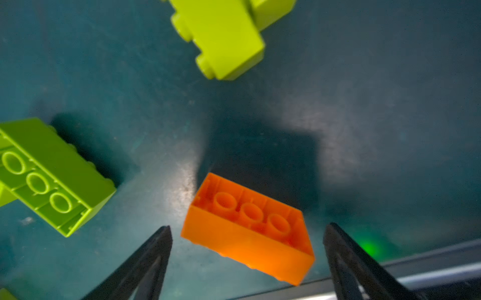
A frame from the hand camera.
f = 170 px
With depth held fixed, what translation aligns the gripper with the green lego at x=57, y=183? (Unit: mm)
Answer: 109 mm to the left and 19 mm up
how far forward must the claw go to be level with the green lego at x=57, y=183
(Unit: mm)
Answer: 19 mm
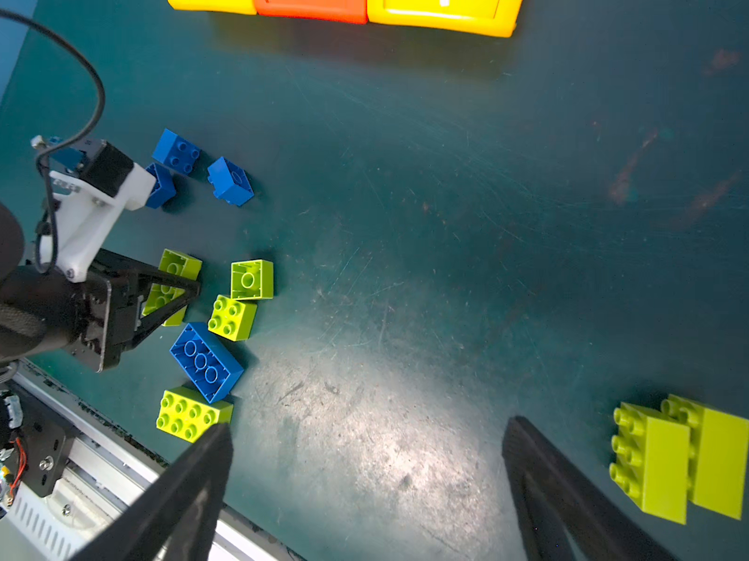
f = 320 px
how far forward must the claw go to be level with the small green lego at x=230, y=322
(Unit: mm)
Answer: 167 mm
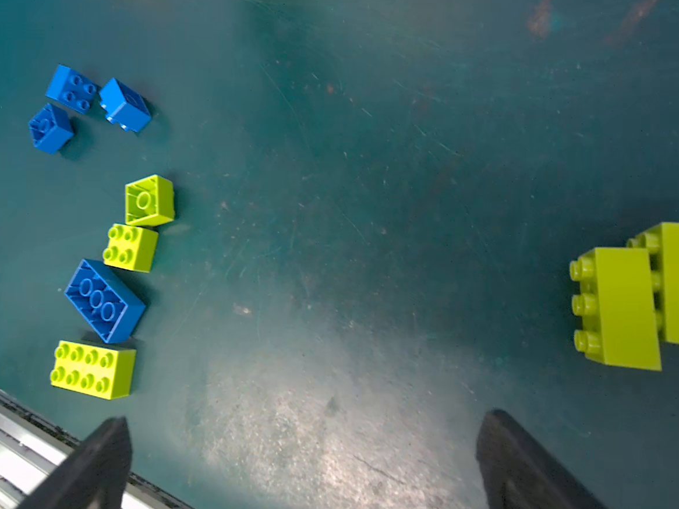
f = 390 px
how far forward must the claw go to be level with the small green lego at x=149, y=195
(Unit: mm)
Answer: 218 mm
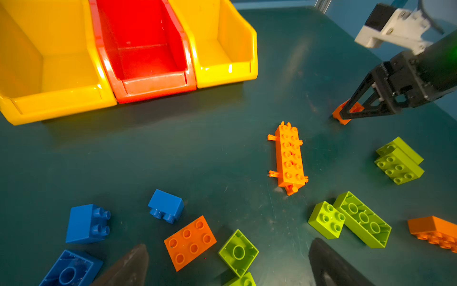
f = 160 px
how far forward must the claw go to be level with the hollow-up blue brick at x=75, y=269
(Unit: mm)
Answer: 27 mm
